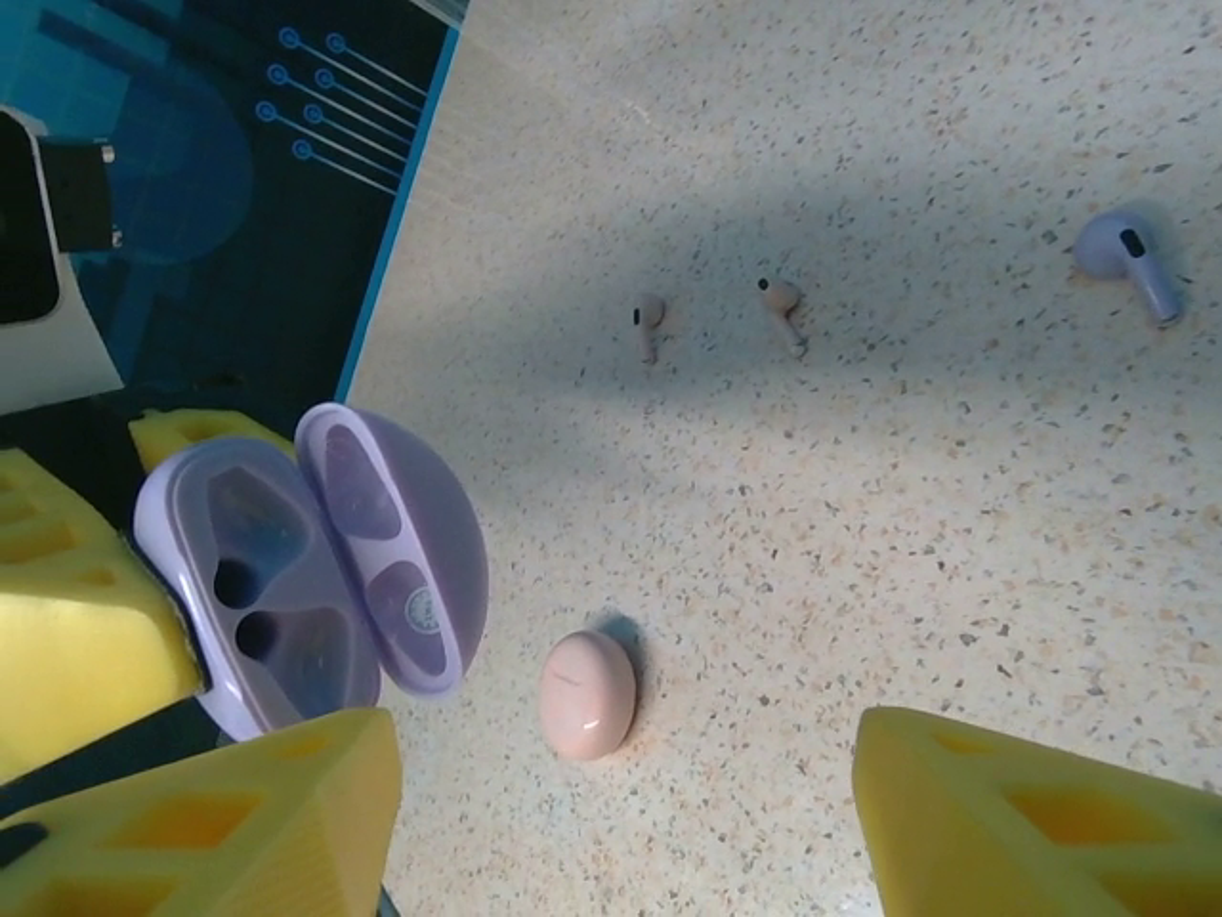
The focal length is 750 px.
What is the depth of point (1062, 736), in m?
0.174
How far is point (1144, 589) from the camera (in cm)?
16.8
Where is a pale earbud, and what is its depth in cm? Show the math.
Pixel: (1114, 243)
Edges: (1087, 226), (1171, 286)
Span in pixels = sqrt((1171 - 1087)^2 + (286 - 226)^2) = 103 px
True span: about 2.5 cm
Distance = focal length * true span / span in pixels = 750 * 2.5 / 103 = 18.2 cm
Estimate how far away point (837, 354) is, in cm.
25.5
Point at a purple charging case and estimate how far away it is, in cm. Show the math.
Pixel: (273, 526)
Edges: (187, 612), (476, 519)
Span in pixels = sqrt((476 - 187)^2 + (612 - 519)^2) = 304 px
True span: about 4.5 cm
Distance = focal length * true span / span in pixels = 750 * 4.5 / 304 = 11.1 cm
